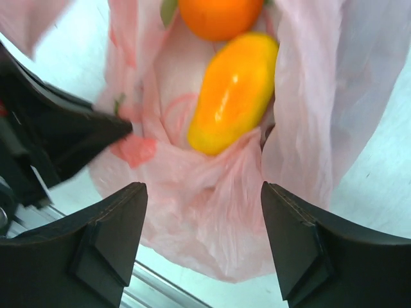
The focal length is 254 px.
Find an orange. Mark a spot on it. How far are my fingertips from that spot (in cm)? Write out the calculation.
Where the fingertips would meet: at (199, 185), depth: about 14.9 cm
Orange: at (217, 16), depth: about 20.3 cm
Forward = object depth - fingertip depth = 20.3 - 14.9 = 5.4 cm
Right of the fingertips: about 1.4 cm
Down from the fingertips: about -12.9 cm
Straight-line distance = sqrt(forward^2 + right^2 + down^2) = sqrt(5.4^2 + 1.4^2 + (-12.9)^2) = 14.1 cm
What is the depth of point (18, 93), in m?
0.136
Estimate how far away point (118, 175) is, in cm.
26.1
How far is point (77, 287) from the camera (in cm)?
6.9
